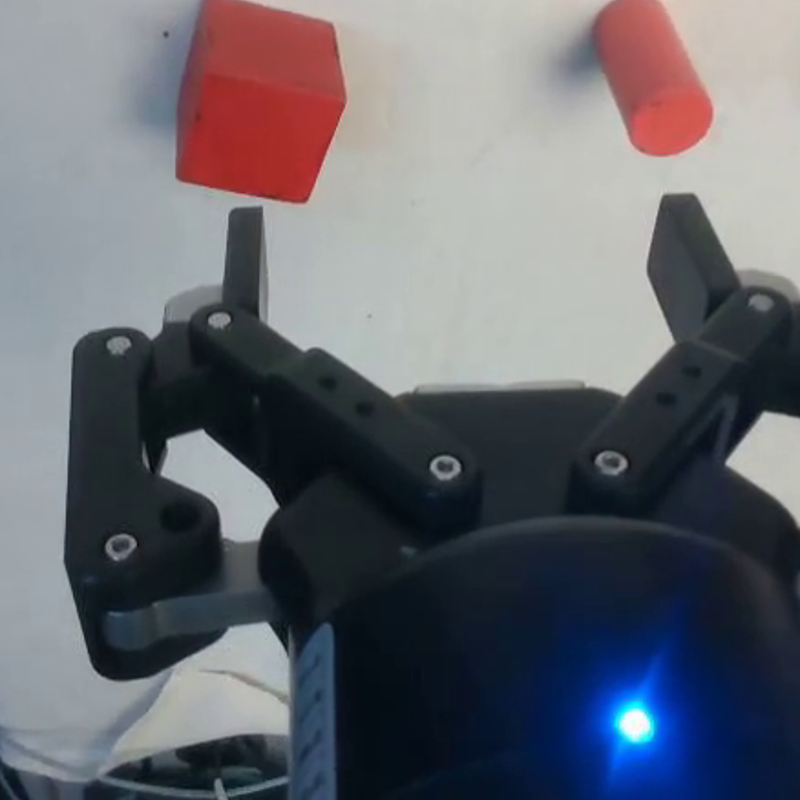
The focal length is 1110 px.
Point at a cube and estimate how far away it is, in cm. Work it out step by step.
Pixel: (262, 95)
Edges: (239, 192), (283, 11)
Size in pixels = √((283 − 239)² + (192 − 11)²) = 186 px
Actual size ≈ 6.7 cm
Distance from the camera = focal length × actual size / size in pixels = 1110 × 6.7 / 186 = 40.0 cm
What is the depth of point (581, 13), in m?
0.421
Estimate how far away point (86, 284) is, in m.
0.503
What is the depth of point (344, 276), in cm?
51.1
